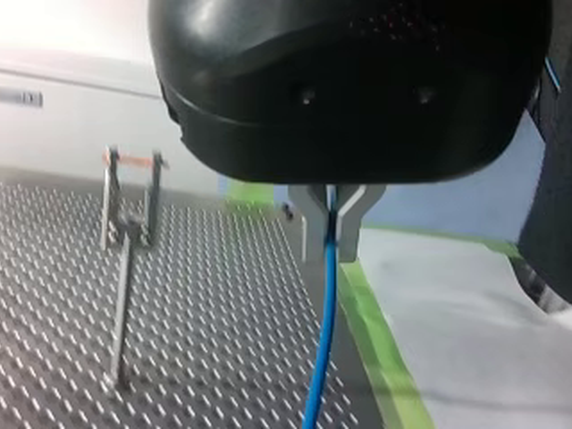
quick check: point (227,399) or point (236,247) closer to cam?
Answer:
Checking point (227,399) against point (236,247), the one with less depth is point (227,399).
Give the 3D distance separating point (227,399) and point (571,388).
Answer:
The distance of point (227,399) from point (571,388) is about 349 millimetres.
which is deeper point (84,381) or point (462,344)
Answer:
Out of point (84,381) and point (462,344), the one further from the camera is point (462,344).
